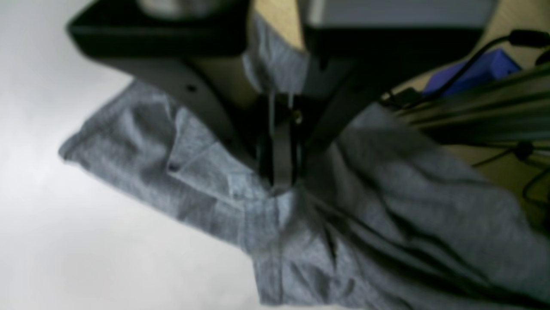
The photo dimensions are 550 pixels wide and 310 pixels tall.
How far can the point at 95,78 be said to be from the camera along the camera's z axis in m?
0.21

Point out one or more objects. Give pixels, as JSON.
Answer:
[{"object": "T-shirt", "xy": [386, 224]}]

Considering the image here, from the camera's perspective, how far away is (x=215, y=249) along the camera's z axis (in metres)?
0.21

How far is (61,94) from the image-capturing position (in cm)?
20.7

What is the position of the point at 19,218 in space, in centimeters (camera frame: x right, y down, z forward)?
(-23.6, 5.9, 20.7)

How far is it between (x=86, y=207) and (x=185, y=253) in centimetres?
9.7

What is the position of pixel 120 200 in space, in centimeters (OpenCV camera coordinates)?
(-14.0, 4.1, 21.0)

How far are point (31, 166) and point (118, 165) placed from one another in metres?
0.10

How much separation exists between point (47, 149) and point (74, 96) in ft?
0.17

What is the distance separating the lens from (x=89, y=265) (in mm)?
210

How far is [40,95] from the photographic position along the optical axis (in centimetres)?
20.6

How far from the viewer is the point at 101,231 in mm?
210

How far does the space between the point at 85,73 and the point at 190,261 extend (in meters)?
0.19

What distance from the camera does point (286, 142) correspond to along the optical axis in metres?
0.10

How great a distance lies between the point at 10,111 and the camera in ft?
0.67
